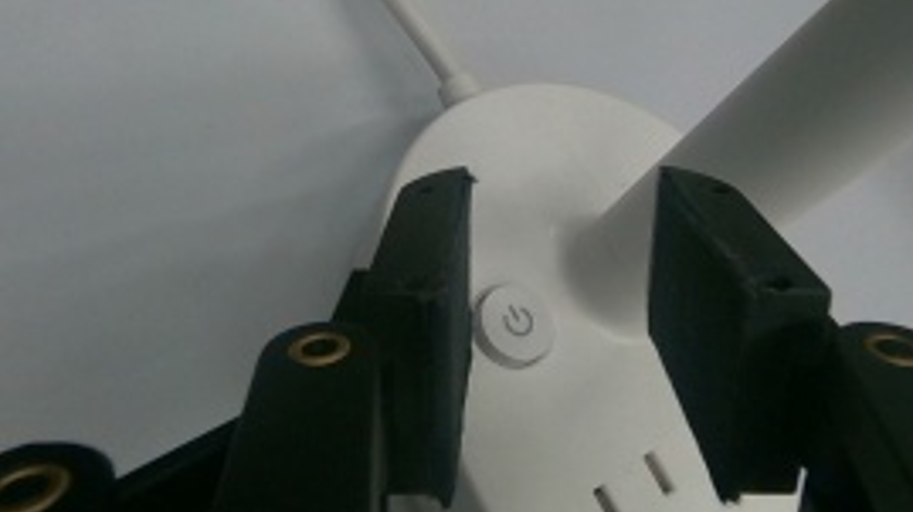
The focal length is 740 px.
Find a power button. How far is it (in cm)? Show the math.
Pixel: (517, 327)
Edge pixels: (515, 286), (515, 367)
Apparent size = 367 - 286 = 81 px
Actual size ≈ 1.5 cm
Depth = focal length × actual size / apparent size = 740 × 1.5 / 81 = 13.7 cm
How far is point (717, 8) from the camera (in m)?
0.274
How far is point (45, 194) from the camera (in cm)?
14.9
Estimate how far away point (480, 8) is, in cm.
22.4
